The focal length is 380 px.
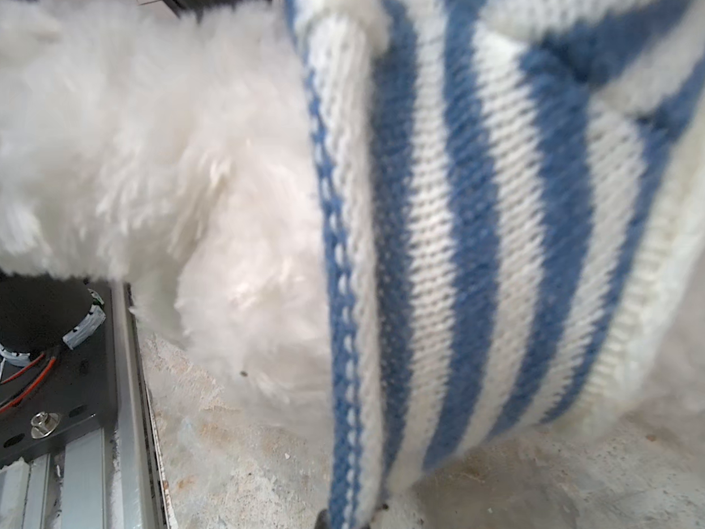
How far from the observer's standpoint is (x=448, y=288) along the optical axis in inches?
2.16

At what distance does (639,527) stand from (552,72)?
0.179 m

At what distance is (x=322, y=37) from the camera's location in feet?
0.171

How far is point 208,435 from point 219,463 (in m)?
0.020

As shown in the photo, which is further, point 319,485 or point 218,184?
point 319,485

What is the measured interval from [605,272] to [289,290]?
0.046 m

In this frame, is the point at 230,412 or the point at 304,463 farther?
the point at 230,412

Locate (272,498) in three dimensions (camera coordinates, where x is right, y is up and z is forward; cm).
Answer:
(-3.9, -10.6, 17.2)

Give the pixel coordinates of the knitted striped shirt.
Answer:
[486, 210]

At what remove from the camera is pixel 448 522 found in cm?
15.6

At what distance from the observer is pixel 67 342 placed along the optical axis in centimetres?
25.4

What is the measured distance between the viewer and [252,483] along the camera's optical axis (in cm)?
17.9

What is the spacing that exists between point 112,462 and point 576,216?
248mm

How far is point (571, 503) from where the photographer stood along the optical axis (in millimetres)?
158

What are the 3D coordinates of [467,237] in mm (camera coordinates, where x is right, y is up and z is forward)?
(16, 3, 54)

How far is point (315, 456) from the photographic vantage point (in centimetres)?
18.7

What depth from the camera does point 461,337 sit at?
5.7 centimetres
